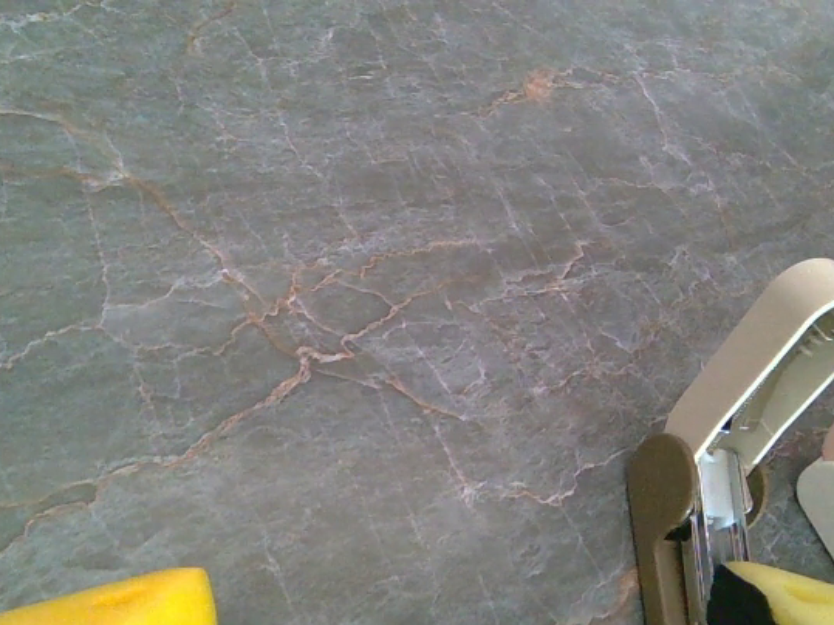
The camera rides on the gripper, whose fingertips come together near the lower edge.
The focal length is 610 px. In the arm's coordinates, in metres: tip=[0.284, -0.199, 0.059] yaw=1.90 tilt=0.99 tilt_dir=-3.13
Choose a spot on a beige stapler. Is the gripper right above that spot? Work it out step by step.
Beige stapler: at (769, 356)
Going straight down, the gripper lands at: (365, 622)
Error right in the image ≈ 0.075 m
Error up in the image ≈ 0.056 m
Image right, in the arm's axes = (cos(yaw), sin(yaw)) = (cos(1.90), sin(1.90)) = (-0.323, 0.946)
Image up, in the arm's axes = (-sin(yaw), cos(yaw)) = (-0.946, -0.323)
Move = error right × image right + error up × image up = 0.075 × (-0.323, 0.946) + 0.056 × (-0.946, -0.323) = (-0.077, 0.053) m
Goal = tip + move = (0.284, -0.199) + (-0.077, 0.053) = (0.207, -0.146) m
Distance to move = √((-0.077)² + 0.053²) = 0.093 m
Lined up (within 0.02 m)? 0.093 ≥ 0.02, so no
